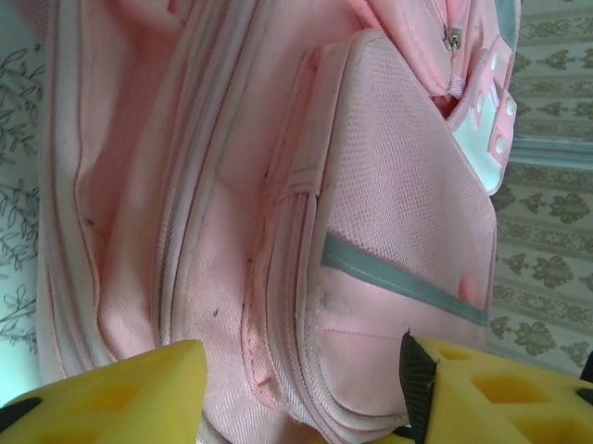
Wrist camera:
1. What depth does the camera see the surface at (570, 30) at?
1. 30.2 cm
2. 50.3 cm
2. 50.3 cm
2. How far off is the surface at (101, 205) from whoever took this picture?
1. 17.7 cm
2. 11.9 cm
2. 11.9 cm
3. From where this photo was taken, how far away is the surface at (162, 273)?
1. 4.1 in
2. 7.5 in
1. 4.1 in
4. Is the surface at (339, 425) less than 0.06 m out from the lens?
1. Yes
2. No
2. No
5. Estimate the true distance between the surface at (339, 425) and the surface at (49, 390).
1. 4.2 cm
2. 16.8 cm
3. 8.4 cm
3. 8.4 cm
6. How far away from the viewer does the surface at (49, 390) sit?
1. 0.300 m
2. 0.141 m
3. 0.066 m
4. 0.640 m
3. 0.066 m
